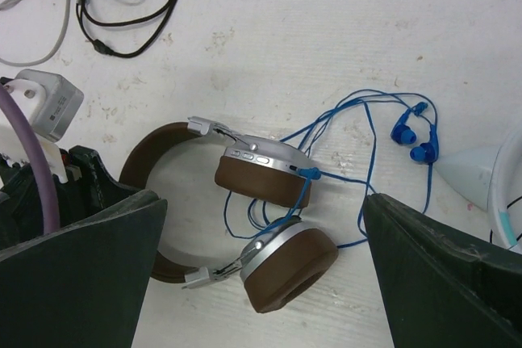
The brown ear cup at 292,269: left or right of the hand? I'd say right.
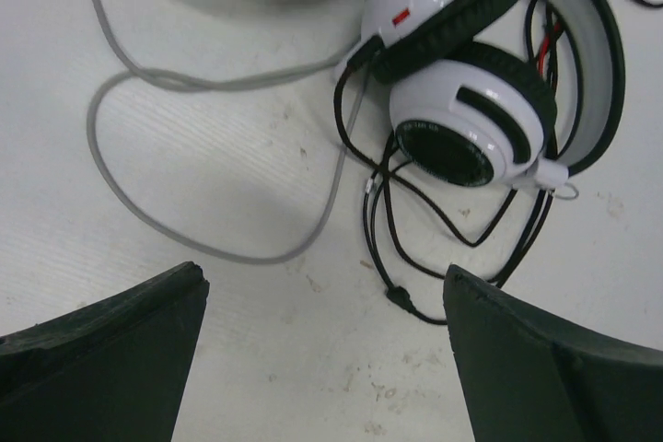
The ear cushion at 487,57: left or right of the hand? I'd say right.
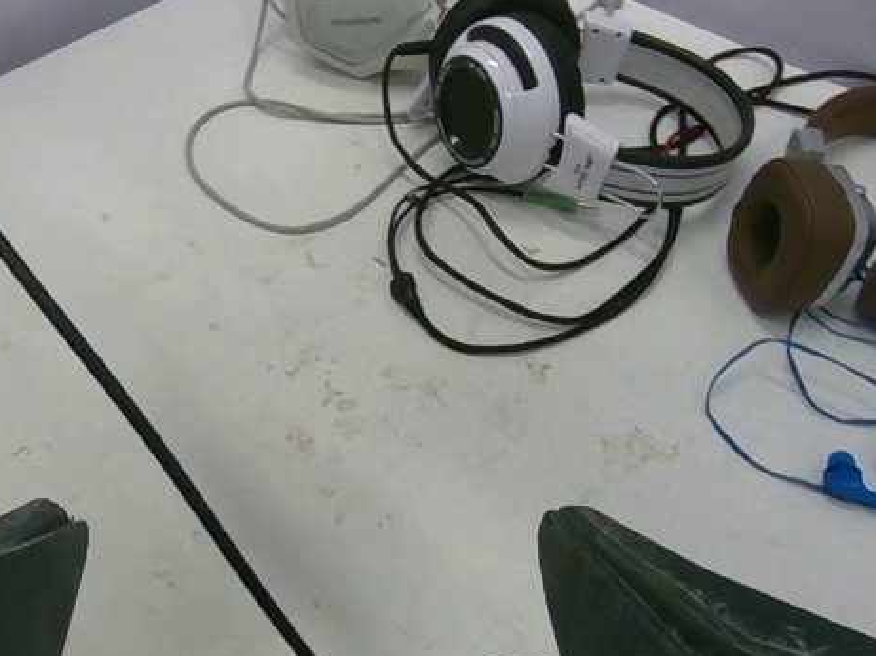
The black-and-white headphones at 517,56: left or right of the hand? I'd say right.
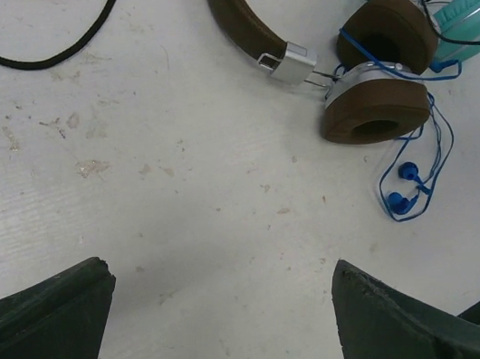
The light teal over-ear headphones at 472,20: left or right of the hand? I'd say right.
